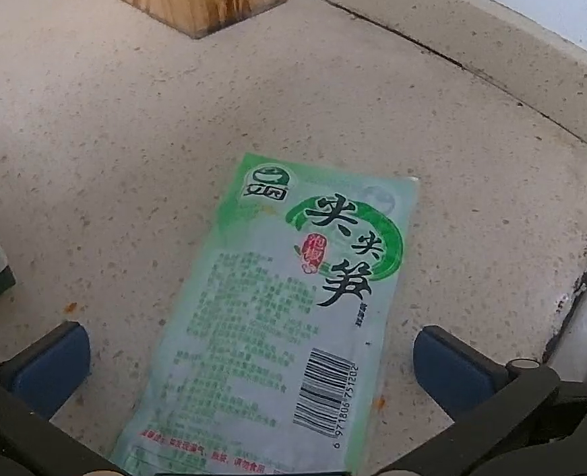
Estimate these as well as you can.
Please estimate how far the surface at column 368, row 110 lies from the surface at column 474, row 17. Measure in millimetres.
97mm

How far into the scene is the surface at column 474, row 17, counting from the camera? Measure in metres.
0.26m

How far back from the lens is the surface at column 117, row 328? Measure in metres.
0.16m

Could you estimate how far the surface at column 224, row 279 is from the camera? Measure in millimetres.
180mm

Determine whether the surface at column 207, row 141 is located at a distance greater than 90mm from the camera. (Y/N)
Y

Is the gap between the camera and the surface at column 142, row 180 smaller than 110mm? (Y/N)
N

